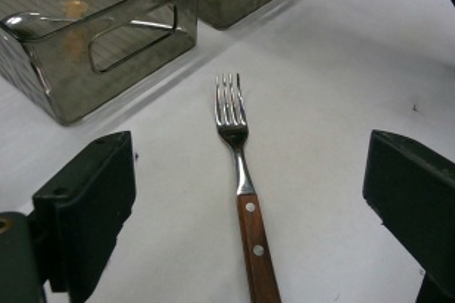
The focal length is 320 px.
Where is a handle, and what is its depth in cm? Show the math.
Location: (261, 274)
Edges: (244, 251), (267, 246)
Span in the image = sqrt((267 - 244)^2 + (251 - 246)^2) = 24 px
Real span ≈ 1.3 cm
Distance = focal length * real span / span in the image = 320 * 1.3 / 24 = 17.3 cm
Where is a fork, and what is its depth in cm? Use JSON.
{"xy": [230, 118], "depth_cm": 25.5}
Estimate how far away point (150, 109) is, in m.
0.256
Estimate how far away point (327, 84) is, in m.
0.294
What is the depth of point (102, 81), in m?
0.238
